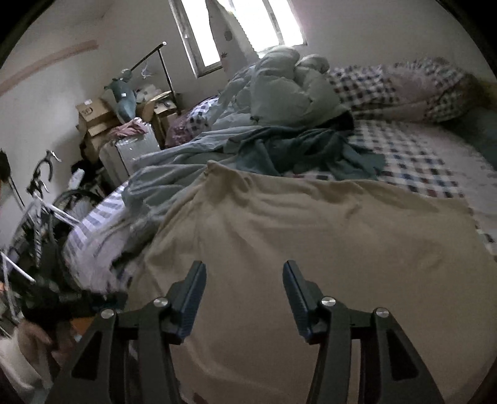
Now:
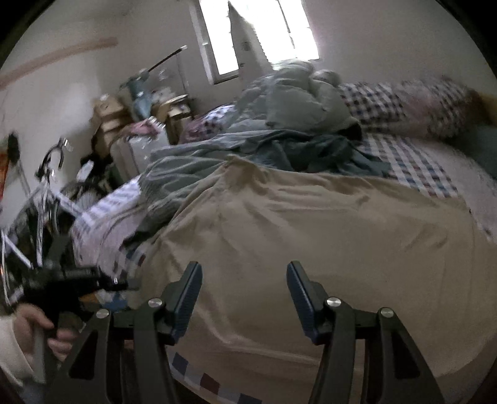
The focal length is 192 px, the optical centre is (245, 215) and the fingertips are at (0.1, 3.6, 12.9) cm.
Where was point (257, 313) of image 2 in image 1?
[236, 345]
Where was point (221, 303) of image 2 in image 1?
[201, 333]
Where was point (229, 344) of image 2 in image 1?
[211, 372]
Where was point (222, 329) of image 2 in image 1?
[203, 358]
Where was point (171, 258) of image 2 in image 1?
[154, 283]
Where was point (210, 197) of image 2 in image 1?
[189, 213]
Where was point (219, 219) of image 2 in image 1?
[198, 240]
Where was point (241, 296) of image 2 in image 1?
[220, 327]
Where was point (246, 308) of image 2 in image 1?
[225, 339]
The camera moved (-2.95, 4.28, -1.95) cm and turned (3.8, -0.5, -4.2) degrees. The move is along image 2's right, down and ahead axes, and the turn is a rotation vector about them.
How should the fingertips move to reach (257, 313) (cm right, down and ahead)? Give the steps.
Match in image 1: (236, 345)
Lens distortion: too large to triangulate
Depth by eye ≈ 16.7 cm
Right of the camera ≈ 1.2 cm
Down from the camera ≈ 9.4 cm
From the fingertips = (right, down, depth) − fingertips = (1.2, 9.4, 16.7) − (0.1, 3.6, 12.9) = (1.1, 5.8, 3.8) cm
Would closing now pinch that exact spot? no
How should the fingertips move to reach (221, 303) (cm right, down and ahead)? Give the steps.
Match in image 1: (201, 333)
Lens distortion: too large to triangulate
Depth by eye ≈ 18.6 cm
Right of the camera ≈ -2.5 cm
Down from the camera ≈ 9.3 cm
From the fingertips = (right, down, depth) − fingertips = (-2.5, 9.3, 18.6) − (0.1, 3.6, 12.9) = (-2.6, 5.7, 5.7) cm
Would closing now pinch that exact spot? no
